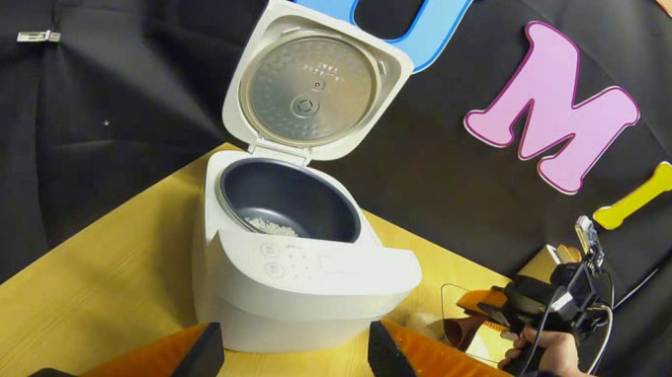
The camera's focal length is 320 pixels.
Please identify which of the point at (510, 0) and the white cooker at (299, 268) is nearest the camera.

the white cooker at (299, 268)

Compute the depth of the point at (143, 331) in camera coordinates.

280 mm

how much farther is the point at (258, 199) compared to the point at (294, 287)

258 mm

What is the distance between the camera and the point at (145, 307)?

309 mm

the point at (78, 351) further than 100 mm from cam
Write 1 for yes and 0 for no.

1

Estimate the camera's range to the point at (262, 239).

260 mm

